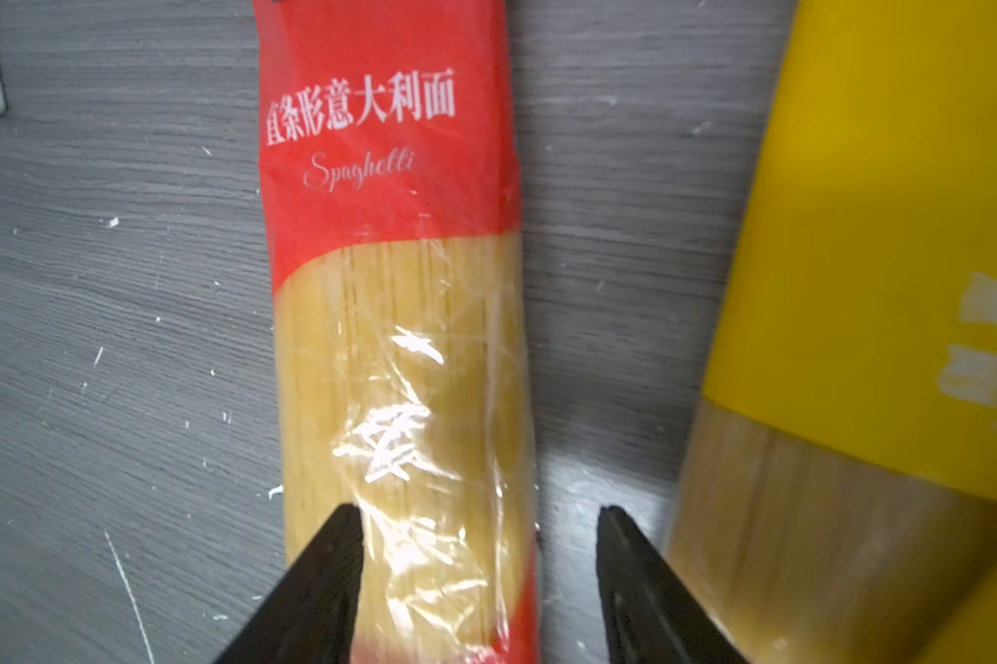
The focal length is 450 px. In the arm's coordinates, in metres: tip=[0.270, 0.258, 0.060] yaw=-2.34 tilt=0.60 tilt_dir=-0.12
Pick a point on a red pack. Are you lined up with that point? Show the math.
Red pack: pixel (395, 280)
Spot straight below the gripper: (513, 474)
Error right in the image ≈ -0.030 m
Error up in the image ≈ 0.047 m
Image right, in the arm's axes = (cos(yaw), sin(yaw)) = (cos(-2.34), sin(-2.34)) = (-0.696, -0.718)
Image up, in the arm's axes = (-sin(yaw), cos(yaw)) = (0.718, -0.696)
Move = error right × image right + error up × image up = -0.030 × (-0.696, -0.718) + 0.047 × (0.718, -0.696) = (0.055, -0.011) m
Target = tip + move = (0.270, 0.258) + (0.055, -0.011) = (0.325, 0.247) m
Length of the move = √(0.055² + (-0.011)²) = 0.056 m
Lined up (within 0.02 m)? 0.056 ≥ 0.02, so no
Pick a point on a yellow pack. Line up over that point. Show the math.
Yellow pack: pixel (911, 176)
Spot straight below the gripper: (513, 474)
Error right in the image ≈ 0.082 m
Error up in the image ≈ 0.067 m
Image right, in the arm's axes = (cos(yaw), sin(yaw)) = (cos(-2.34), sin(-2.34)) = (-0.696, -0.718)
Image up, in the arm's axes = (-sin(yaw), cos(yaw)) = (0.718, -0.696)
Move = error right × image right + error up × image up = 0.082 × (-0.696, -0.718) + 0.067 × (0.718, -0.696) = (-0.009, -0.106) m
Target = tip + move = (0.270, 0.258) + (-0.009, -0.106) = (0.261, 0.152) m
Length of the move = √((-0.009)² + (-0.106)²) = 0.106 m
Lined up before the move (within 0.02 m)? 0.106 ≥ 0.02, so no
